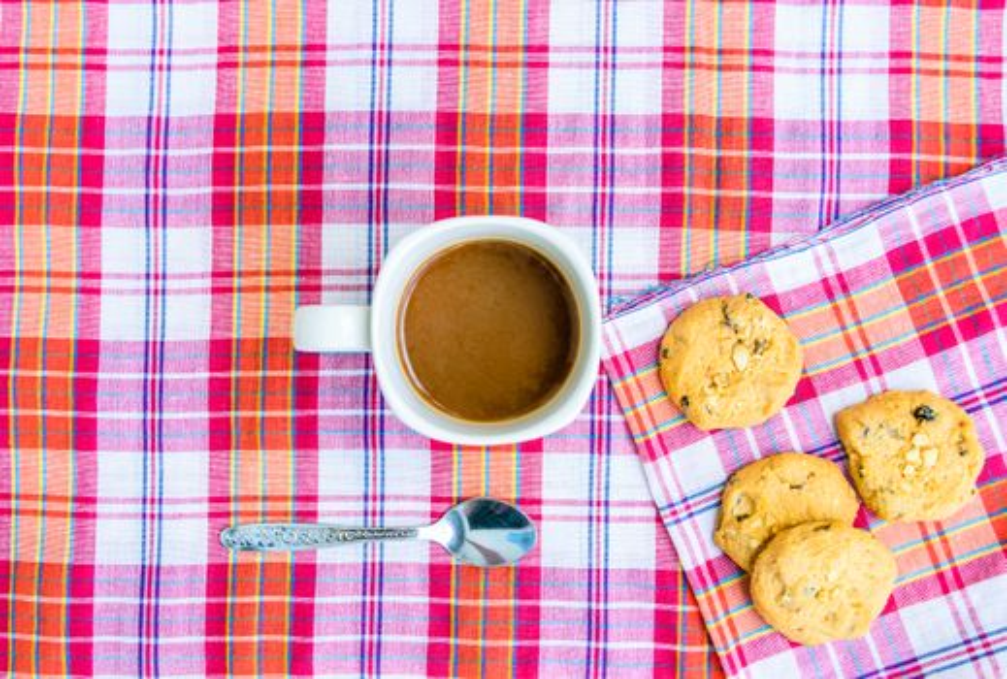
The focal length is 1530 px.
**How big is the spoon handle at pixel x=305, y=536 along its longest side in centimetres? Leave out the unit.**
7.6

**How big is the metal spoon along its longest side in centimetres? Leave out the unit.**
12.1

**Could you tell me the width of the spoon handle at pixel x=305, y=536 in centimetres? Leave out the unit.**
0.9

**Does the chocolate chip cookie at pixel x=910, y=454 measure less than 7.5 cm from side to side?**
yes

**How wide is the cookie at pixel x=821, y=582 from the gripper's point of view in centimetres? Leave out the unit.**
5.5

